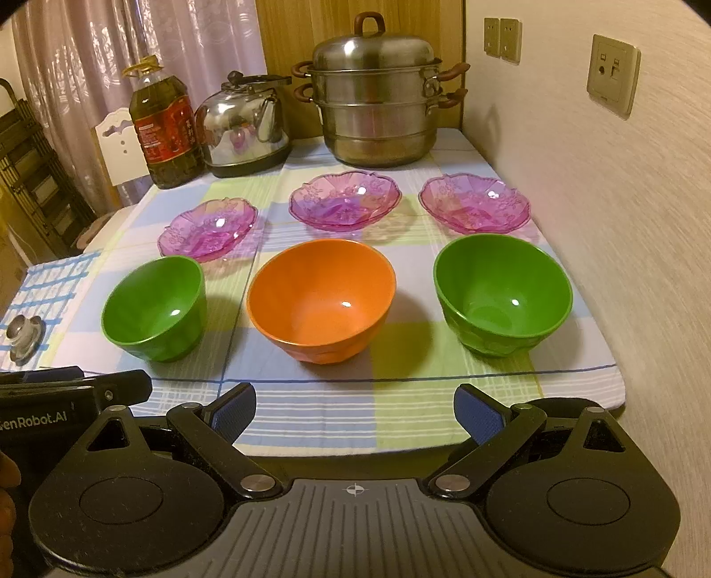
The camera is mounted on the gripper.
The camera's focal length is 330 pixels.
Who's farther from the camera here, the surface at x=168, y=238 or the surface at x=578, y=224? Answer: surface at x=168, y=238
Who's farther from the camera here, the surface at x=293, y=270 or the surface at x=241, y=263? Answer: surface at x=241, y=263
Who's farther from the camera here, the surface at x=320, y=74 or the surface at x=426, y=250? Answer: surface at x=320, y=74
